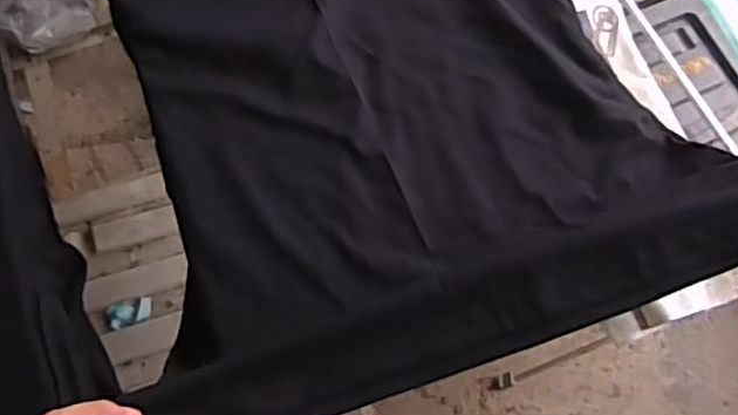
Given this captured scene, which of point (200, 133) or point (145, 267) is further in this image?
point (145, 267)

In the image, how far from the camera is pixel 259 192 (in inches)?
25.58

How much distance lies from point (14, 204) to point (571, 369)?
115.0cm

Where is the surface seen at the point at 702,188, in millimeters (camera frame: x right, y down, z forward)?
(272, -16, 569)

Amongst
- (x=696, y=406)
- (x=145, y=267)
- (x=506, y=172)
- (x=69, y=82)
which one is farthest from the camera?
(x=69, y=82)

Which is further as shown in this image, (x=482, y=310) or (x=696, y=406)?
(x=696, y=406)

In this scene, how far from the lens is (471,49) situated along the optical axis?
27.21 inches

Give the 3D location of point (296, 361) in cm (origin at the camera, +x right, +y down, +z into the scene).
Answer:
(-4.7, 10.2, 48.4)

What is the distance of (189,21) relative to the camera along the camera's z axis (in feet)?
2.34

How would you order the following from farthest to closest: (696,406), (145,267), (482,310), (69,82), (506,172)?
(69,82) > (696,406) > (145,267) > (506,172) > (482,310)

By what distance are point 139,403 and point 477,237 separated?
311 mm

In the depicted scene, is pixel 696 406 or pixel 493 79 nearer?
pixel 493 79

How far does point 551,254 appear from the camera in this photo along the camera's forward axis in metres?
0.49

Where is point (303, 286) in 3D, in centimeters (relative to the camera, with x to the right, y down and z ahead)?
(-5.5, 6.7, 62.1)

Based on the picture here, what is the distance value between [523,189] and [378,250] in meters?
0.14

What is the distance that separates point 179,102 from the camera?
679 mm

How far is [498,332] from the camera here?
486 mm

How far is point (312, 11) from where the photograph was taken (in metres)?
0.71

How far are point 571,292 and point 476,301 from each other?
0.07m

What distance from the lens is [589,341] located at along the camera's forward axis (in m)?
1.48

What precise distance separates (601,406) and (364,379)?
1.15m

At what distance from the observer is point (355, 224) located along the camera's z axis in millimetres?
639

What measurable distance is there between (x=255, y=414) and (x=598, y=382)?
118.4 cm
